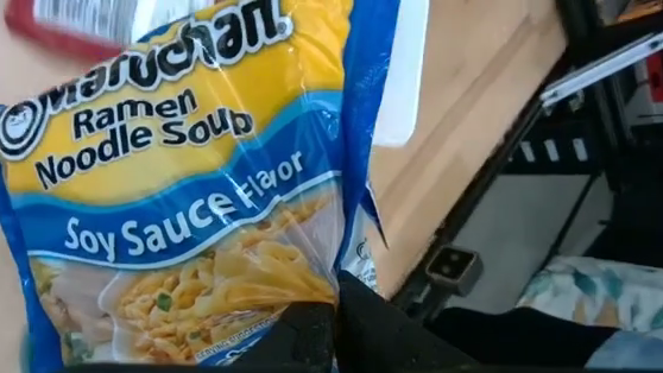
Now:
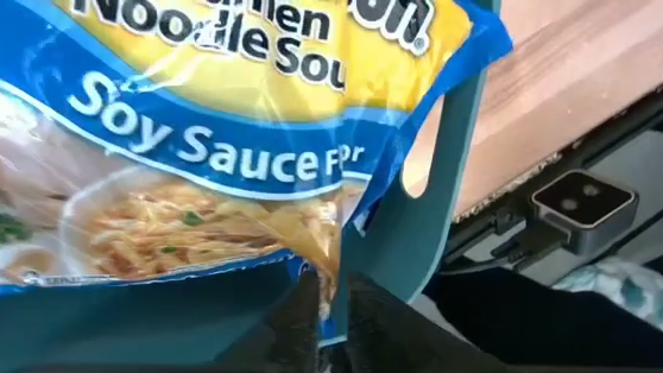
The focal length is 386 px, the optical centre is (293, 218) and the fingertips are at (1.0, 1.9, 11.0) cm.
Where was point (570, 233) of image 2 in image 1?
[452, 286]
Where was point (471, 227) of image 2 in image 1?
[398, 300]
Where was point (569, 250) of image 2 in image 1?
[458, 294]
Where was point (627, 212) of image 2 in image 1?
[475, 267]
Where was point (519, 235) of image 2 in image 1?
[428, 294]
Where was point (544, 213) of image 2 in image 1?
[435, 278]
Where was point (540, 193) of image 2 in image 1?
[430, 266]
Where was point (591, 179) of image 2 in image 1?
[452, 250]
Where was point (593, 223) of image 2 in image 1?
[459, 279]
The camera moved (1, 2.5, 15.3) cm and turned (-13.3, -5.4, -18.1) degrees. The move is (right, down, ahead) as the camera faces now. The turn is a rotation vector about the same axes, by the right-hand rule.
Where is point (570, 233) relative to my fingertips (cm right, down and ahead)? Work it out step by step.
Same point in image 1: (452, 286)
Lens distortion: small
With the camera's turn undone = (452, 286) rotated by (13.3, 5.4, 18.1) degrees = (475, 250)
Parallax in x = 475 - 570 = -95 px
Pixels from centre = 475 - 293 = 182 px
Depth = (focal length * move right - pixels from centre * move ahead) / parallax = (386 * 1 - 182 * 15.3) / (-95) = (386 - 2784.6) / (-95) = -2398.6 / (-95) = 25.2 cm
Right of the camera ≈ 18.4 cm
Down from the camera ≈ 1.0 cm
From the fingertips = (right, down, depth) - fingertips = (18.4, 1.0, 25.2) - (1.0, 1.9, 11.0) = (17.4, -0.9, 14.2) cm
Between the fingers? no
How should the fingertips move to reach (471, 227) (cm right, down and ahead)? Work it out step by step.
Same point in image 1: (398, 300)
Lens distortion: small
With the camera's turn undone = (398, 300) rotated by (13.3, 5.4, 18.1) degrees = (417, 246)
Parallax in x = 417 - 471 = -54 px
Pixels from centre = 417 - 293 = 124 px
Depth = (focal length * move right - pixels from centre * move ahead) / parallax = (386 * 1 - 124 * 15.3) / (-54) = (386 - 1897.2) / (-54) = -1511.2 / (-54) = 28.0 cm
Right of the camera = (x - centre x) * depth / focal length = (471 - 293) * 28.0 / 386 = 12.9 cm
Down from the camera = (y - centre y) * depth / focal length = (227 - 218) * 28.0 / 386 = 0.7 cm
From the fingertips = (right, down, depth) - fingertips = (12.9, 0.7, 28.0) - (1.0, 1.9, 11.0) = (11.9, -1.2, 17.0) cm
Between the fingers? no
